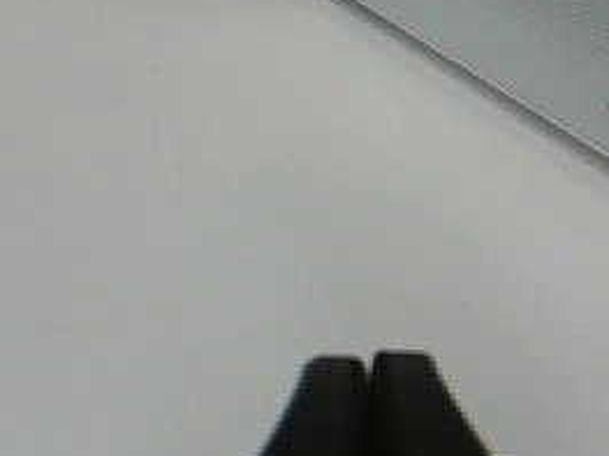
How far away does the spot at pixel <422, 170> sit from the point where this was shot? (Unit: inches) The spot at pixel <422, 170> sits about 18.7 in away.
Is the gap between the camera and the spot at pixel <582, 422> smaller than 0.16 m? no
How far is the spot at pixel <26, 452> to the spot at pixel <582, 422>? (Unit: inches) About 7.7 in, straight-line.
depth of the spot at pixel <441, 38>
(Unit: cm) Maybe 49.7 cm.
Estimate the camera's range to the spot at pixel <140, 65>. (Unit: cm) Roughly 54.4 cm from the viewpoint.
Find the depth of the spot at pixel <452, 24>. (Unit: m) The depth is 0.484 m.
